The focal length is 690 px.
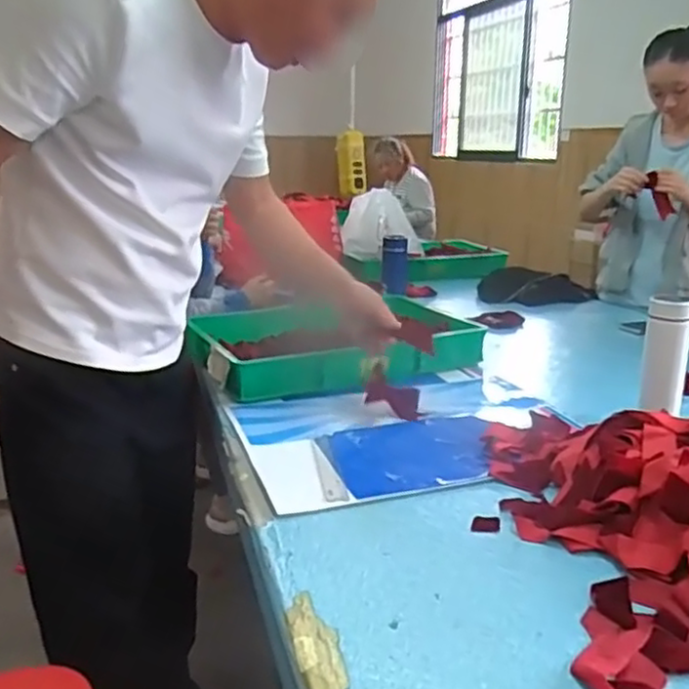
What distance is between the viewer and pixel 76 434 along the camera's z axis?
1.107 meters

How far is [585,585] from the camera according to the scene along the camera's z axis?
730mm

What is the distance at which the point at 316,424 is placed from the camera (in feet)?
3.745

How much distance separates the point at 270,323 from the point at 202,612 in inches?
34.45

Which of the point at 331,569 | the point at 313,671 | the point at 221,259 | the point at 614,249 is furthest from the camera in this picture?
the point at 221,259

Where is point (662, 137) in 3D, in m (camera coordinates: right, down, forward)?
(0.867, -0.566, 1.892)

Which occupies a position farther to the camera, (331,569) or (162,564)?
(162,564)

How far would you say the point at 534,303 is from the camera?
2041 millimetres

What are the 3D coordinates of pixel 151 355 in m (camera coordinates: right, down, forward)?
(-0.300, 0.017, 1.079)

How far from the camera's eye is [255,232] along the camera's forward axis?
1.233 meters

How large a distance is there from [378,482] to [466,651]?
1.130ft

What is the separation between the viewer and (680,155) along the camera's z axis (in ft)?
6.127

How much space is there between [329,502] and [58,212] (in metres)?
0.529

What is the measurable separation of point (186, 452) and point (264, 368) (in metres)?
0.204

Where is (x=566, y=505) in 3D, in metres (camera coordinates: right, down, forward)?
(0.280, 0.202, 0.873)

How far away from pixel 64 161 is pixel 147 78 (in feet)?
0.503

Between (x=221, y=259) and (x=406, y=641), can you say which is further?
(x=221, y=259)

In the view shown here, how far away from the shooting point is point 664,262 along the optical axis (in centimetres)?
189.5

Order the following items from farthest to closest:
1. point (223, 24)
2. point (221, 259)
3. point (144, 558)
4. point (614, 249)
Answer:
point (221, 259)
point (614, 249)
point (144, 558)
point (223, 24)

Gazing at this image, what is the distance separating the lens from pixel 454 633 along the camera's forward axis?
664mm

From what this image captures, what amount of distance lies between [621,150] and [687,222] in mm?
283

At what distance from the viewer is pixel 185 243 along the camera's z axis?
1.056 metres

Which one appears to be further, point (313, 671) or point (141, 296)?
point (141, 296)
